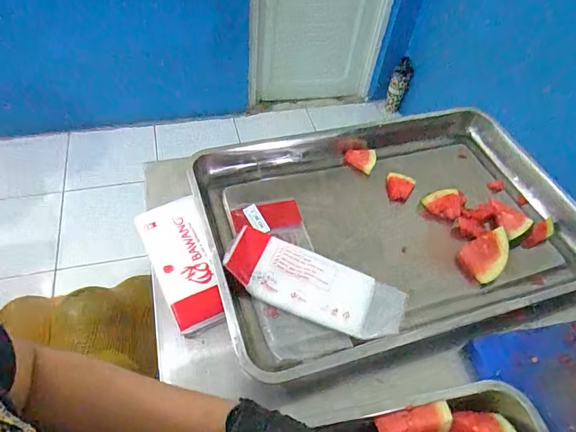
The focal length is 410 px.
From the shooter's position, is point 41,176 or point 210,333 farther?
point 41,176

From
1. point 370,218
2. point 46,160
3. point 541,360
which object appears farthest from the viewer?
point 46,160

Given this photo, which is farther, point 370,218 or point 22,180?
point 22,180

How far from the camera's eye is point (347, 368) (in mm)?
570

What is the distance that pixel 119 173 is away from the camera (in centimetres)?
164.7

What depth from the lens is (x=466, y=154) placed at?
799mm

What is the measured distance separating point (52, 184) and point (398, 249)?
4.776 feet

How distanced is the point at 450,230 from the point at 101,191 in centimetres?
139.3

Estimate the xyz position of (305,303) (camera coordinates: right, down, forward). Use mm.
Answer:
(23, 120, 562)

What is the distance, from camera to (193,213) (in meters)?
0.634

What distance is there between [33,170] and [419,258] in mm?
1532

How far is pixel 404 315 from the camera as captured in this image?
57.5cm

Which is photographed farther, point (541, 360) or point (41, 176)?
point (41, 176)

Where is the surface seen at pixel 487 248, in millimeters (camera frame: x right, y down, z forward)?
(304, 50, 637)

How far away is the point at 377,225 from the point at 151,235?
14.30 inches

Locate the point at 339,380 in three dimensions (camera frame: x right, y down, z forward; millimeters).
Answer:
(70, 224, 560)

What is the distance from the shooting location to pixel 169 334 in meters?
0.534

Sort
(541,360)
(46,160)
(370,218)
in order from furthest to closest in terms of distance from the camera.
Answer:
(46,160) → (370,218) → (541,360)

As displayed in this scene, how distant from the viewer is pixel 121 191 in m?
1.654

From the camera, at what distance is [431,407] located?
0.453 metres

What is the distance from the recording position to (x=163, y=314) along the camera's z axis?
54.8 centimetres

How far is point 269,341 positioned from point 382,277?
20.0 centimetres

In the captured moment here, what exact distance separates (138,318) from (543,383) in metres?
0.910
